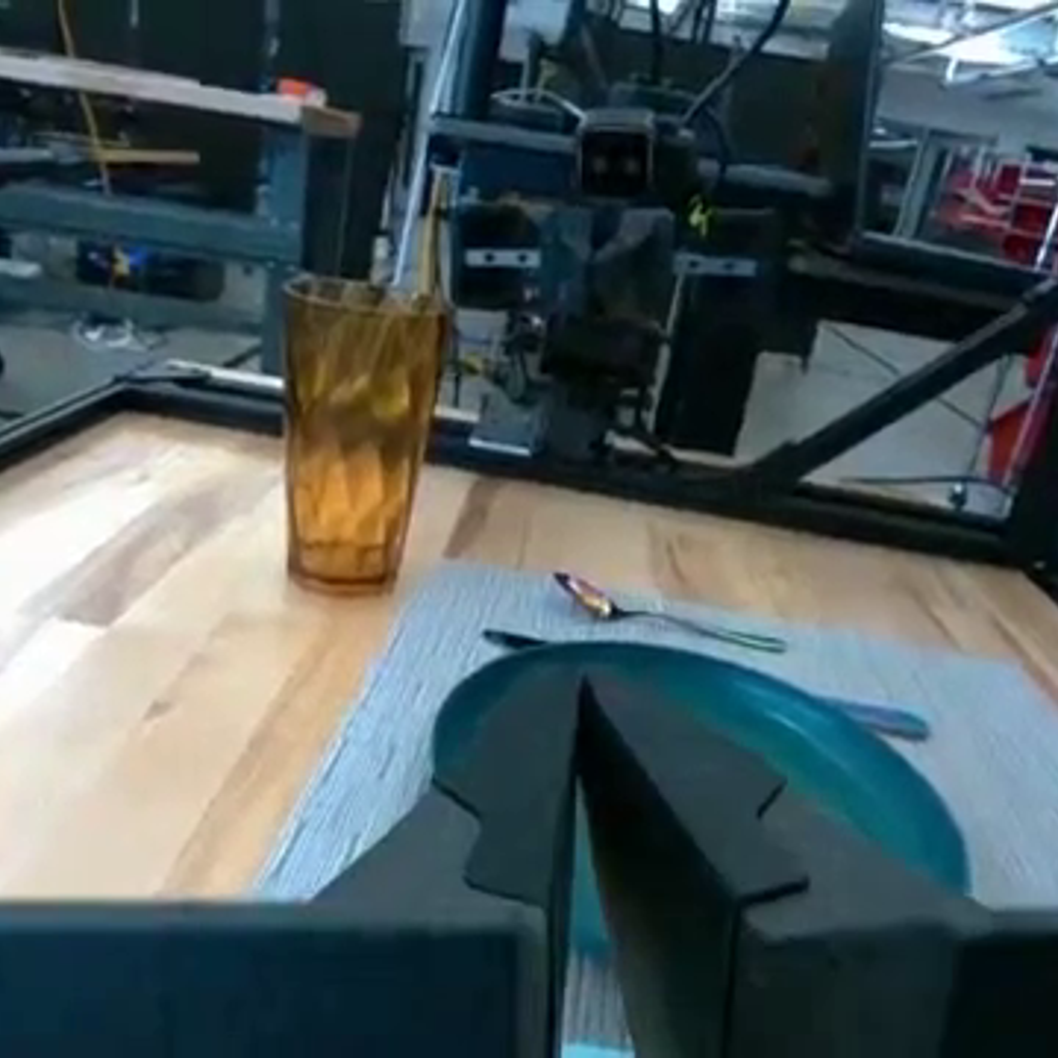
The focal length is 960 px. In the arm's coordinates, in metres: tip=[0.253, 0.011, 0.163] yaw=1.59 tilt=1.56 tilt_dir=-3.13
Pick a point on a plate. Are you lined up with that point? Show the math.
Plate: at (844, 768)
Spot straight below the gripper: below the picture
Gap right in the picture ≈ 0.171 m
Gap up in the picture ≈ 0.256 m
Picture right, in the arm's axes = (cos(yaw), sin(yaw)) = (cos(1.59), sin(1.59)) = (-0.019, 1.000)
Picture up, in the arm's axes = (-sin(yaw), cos(yaw)) = (-1.000, -0.019)
Move = gap right × picture right + gap up × picture up = 0.171 × (-0.019, 1.000) + 0.256 × (-1.000, -0.019) = (-0.259, 0.166) m
New position = tip + move = (0.253, 0.011) + (-0.259, 0.166) = (-0.006, 0.177) m
Length of the move = √((-0.259)² + 0.166²) = 0.308 m
Lined up (within 0.02 m)? 0.308 ≥ 0.02, so no
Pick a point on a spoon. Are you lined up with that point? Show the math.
Spoon: at (583, 592)
Spot straight below the gripper: below the picture
Gap right in the picture ≈ 0.069 m
Gap up in the picture ≈ 0.409 m
Picture right, in the arm's axes = (cos(yaw), sin(yaw)) = (cos(1.59), sin(1.59)) = (-0.019, 1.000)
Picture up, in the arm's axes = (-sin(yaw), cos(yaw)) = (-1.000, -0.019)
Move = gap right × picture right + gap up × picture up = 0.069 × (-0.019, 1.000) + 0.409 × (-1.000, -0.019) = (-0.410, 0.061) m
New position = tip + move = (0.253, 0.011) + (-0.410, 0.061) = (-0.157, 0.072) m
Length of the move = √((-0.410)² + 0.061²) = 0.415 m
Lined up (within 0.02 m)? 0.415 ≥ 0.02, so no
